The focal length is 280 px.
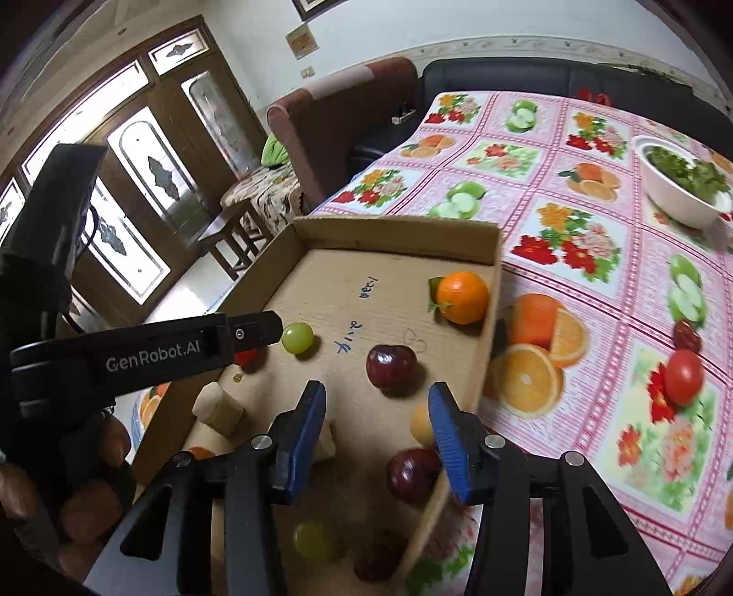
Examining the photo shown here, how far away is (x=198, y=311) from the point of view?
1914mm

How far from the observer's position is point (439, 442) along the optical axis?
93mm

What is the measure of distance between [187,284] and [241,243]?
2.967 feet

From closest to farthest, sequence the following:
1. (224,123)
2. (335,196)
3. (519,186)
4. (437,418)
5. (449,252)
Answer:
(437,418) → (449,252) → (519,186) → (335,196) → (224,123)

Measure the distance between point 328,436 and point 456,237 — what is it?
16.3 cm

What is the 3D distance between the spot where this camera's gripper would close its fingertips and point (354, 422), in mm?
43

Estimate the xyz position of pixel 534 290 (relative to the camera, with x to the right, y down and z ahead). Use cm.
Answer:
(11.7, -1.8, 18.2)

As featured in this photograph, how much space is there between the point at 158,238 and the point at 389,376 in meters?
3.092

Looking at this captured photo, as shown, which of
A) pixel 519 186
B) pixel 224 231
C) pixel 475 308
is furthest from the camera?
pixel 224 231

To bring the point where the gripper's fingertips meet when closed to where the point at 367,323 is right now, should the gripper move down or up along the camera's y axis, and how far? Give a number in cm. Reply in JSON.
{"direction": "up", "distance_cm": 3.1}

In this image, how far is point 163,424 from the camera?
6.73 inches

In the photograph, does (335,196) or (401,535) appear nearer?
(401,535)

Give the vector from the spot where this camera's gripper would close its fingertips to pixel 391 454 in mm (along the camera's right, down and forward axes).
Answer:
(8, 40, 13)

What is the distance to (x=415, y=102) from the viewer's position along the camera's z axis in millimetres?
1282

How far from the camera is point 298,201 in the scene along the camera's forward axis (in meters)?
1.426

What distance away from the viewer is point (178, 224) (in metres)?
2.305

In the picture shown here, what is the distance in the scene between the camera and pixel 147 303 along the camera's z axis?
2.272 m

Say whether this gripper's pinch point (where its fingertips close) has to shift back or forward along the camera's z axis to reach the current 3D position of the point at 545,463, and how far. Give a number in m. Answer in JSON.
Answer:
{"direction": "back", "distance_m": 0.062}

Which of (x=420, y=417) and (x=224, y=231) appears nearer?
(x=420, y=417)

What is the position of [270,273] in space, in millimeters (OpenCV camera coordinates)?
(-100, -41, 258)

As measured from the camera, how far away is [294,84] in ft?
6.206

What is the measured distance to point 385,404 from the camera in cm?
16.2

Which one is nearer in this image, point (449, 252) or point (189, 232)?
point (449, 252)

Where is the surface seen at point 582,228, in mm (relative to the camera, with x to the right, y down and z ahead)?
(188, -79, 195)

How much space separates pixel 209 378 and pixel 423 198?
0.930 feet

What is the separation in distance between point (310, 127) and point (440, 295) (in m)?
1.244

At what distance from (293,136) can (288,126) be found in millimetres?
57
